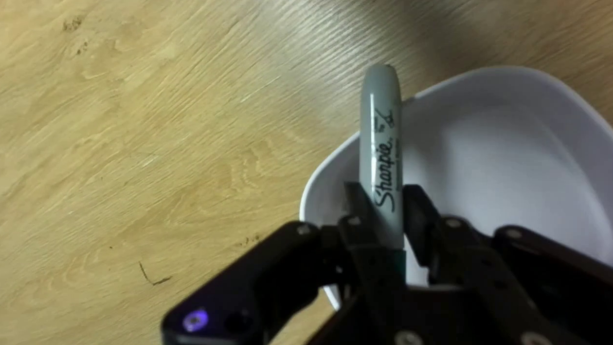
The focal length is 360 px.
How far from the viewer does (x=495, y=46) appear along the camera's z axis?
9.51 inches

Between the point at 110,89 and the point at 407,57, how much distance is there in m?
0.28

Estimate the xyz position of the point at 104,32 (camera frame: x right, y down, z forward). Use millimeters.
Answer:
(-196, -135, 350)

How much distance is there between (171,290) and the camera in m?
0.36

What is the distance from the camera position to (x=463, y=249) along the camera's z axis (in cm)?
10.5

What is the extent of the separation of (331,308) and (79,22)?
36.6 centimetres

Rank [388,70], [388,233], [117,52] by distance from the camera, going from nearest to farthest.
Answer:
[388,233] < [388,70] < [117,52]

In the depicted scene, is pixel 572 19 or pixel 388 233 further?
pixel 572 19

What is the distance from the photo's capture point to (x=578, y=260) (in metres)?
0.10

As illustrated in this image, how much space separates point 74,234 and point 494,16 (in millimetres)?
443

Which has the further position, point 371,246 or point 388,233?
point 388,233

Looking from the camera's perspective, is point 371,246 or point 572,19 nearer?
point 371,246

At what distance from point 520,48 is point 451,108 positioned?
2.33 inches

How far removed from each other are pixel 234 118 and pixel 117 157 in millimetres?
139

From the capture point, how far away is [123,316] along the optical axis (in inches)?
15.02

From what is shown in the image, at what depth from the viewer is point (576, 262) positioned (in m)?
0.10

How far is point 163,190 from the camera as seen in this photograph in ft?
1.14

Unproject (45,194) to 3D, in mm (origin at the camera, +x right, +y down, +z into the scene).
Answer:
(-289, 24, 399)

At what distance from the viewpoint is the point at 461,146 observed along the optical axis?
0.818 ft

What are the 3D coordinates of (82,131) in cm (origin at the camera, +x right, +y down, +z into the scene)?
(-23.0, -4.2, 37.1)

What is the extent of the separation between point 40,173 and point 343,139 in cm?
34.5

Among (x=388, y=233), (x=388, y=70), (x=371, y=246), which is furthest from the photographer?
(x=388, y=70)

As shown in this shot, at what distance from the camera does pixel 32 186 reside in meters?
0.40
